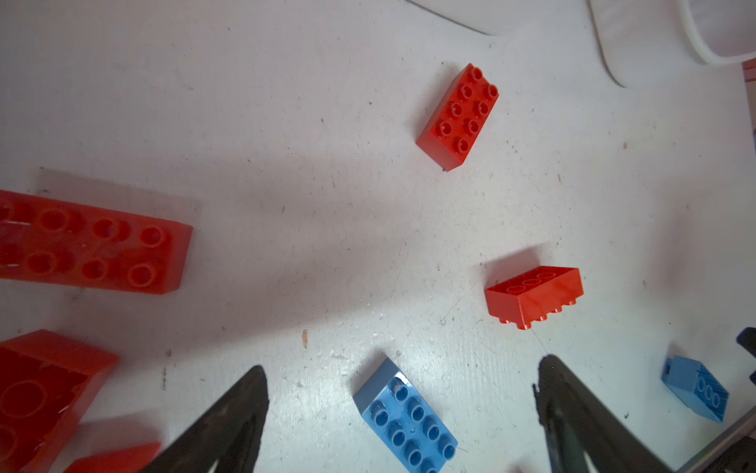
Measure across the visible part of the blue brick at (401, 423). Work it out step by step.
Real size ≈ 3.2 cm
Edges: (382, 440), (427, 403)
Size in the image = √((427 - 382)² + (440 - 403)²) = 58 px
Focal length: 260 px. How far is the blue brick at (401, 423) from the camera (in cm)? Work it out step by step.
Depth = focal length · real size / size in the image = 260 · 3.2 / 58 = 14.3 cm
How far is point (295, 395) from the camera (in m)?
0.15
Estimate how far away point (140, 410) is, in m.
0.13
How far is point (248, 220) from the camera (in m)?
0.15
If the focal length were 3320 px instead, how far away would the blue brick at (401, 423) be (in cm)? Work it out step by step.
Depth = focal length · real size / size in the image = 3320 · 3.2 / 58 = 183.2 cm
